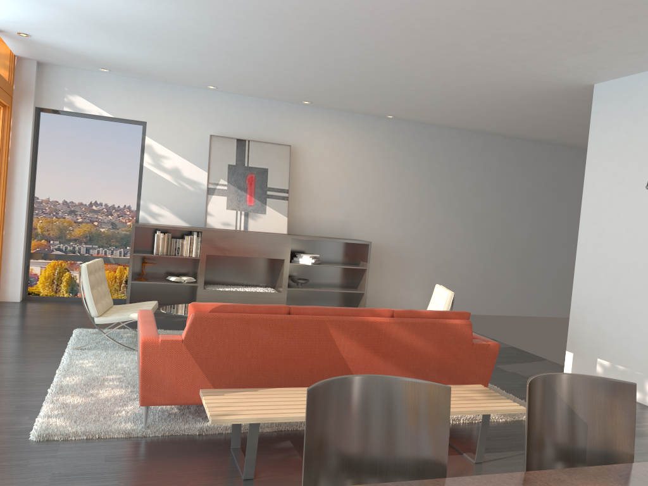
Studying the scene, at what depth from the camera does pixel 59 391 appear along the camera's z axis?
408 cm

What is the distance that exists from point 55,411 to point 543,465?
307 centimetres

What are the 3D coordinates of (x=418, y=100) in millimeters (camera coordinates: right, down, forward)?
(1275, -1857, 7563)

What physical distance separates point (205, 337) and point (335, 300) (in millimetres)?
5400

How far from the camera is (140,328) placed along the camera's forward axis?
3.68m

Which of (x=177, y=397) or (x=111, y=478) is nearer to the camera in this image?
(x=111, y=478)

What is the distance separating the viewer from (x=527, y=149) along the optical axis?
9990 millimetres

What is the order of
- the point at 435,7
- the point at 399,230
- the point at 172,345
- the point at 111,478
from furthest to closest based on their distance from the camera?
the point at 399,230 → the point at 435,7 → the point at 172,345 → the point at 111,478

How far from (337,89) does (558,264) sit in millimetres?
5690

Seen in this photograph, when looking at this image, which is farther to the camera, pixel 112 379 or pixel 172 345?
pixel 112 379

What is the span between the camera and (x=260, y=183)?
820cm

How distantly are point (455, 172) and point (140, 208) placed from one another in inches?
202

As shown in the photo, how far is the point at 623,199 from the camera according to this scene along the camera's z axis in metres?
5.58

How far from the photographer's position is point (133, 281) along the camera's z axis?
7295mm

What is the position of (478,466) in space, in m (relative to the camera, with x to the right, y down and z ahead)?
(0.96, 1.42, 3.49)

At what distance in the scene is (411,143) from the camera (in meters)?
9.23

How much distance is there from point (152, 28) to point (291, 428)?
13.2 ft

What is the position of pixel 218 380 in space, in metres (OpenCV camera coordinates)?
(-0.68, 0.91, 3.60)

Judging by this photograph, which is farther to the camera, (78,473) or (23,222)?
(23,222)

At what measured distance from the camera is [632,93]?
219 inches

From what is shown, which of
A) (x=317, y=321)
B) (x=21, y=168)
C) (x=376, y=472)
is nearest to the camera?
(x=376, y=472)

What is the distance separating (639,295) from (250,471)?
4152mm

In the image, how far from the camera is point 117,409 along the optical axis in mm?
3798
